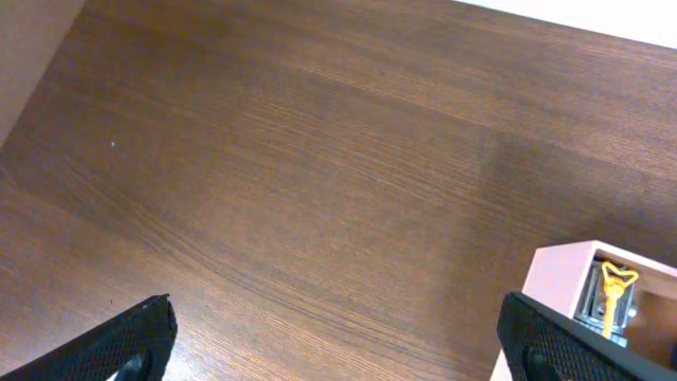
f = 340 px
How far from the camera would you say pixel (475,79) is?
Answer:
400 millimeters
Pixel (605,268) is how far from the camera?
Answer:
265 millimeters
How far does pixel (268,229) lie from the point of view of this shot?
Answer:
397 millimeters
